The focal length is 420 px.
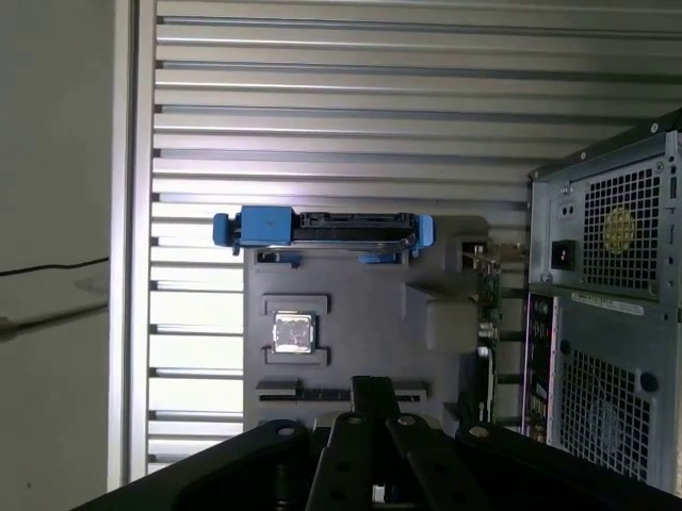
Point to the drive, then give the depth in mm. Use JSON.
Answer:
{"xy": [320, 226], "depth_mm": 225}

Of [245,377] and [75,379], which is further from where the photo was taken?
[75,379]

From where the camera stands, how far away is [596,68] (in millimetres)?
377

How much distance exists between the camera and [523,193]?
380 mm

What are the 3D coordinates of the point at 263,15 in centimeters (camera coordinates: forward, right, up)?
(37.6, -7.0, 22.0)

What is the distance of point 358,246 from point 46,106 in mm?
1335

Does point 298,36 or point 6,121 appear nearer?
point 298,36

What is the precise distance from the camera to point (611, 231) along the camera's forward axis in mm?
284

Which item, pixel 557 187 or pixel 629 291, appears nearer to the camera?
pixel 629 291

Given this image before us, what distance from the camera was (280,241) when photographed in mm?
220

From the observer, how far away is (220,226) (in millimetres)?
213

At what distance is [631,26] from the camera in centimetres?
37.6

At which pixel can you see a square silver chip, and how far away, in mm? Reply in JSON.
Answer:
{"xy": [293, 333], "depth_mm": 361}

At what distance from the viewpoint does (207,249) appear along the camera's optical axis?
37.9 cm

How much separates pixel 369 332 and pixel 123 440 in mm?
245

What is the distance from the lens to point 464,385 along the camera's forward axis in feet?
1.10

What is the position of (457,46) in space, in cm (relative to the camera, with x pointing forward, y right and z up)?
(37.7, 10.5, 19.3)

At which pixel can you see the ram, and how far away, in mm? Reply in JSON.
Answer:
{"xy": [285, 392], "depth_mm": 352}

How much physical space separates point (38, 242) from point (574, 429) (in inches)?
53.86

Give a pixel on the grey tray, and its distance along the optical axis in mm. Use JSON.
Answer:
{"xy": [352, 289], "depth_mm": 372}

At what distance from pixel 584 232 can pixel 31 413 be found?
4.756 ft
